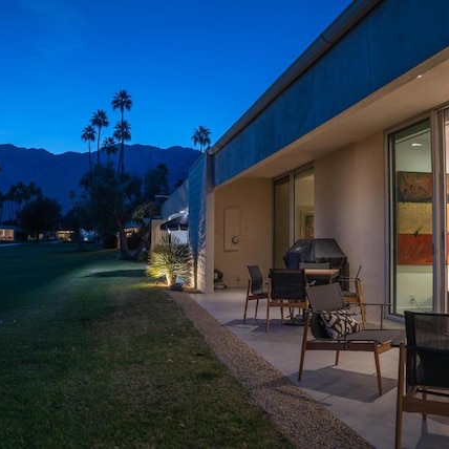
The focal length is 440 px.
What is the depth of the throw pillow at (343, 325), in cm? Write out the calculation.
Endpoints: (321, 323), (360, 324)
Real span ≈ 36.2 cm
Span in pixels = √((360 - 321)² + (324 - 323)²) = 39 px
Distance = focal length · real span / span in pixels = 440 · 36.2 / 39 = 408.4 cm
